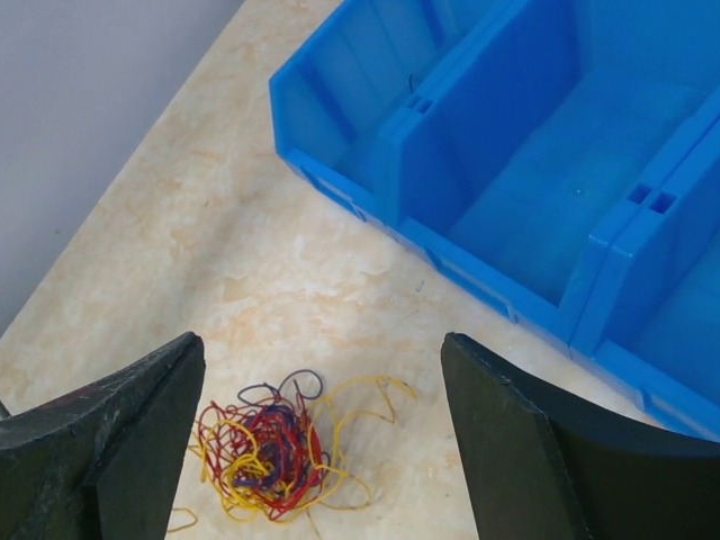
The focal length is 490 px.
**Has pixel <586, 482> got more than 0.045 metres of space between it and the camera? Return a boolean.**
True

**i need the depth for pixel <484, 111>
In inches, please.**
Looks like 13.9 inches.

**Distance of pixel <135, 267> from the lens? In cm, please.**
The camera is 55.5 centimetres from pixel <135, 267>.

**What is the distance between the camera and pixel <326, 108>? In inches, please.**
About 17.7 inches from the camera.

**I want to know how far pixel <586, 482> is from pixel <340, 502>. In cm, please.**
Around 30.3 centimetres.

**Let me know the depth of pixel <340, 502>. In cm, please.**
Roughly 33.7 centimetres.

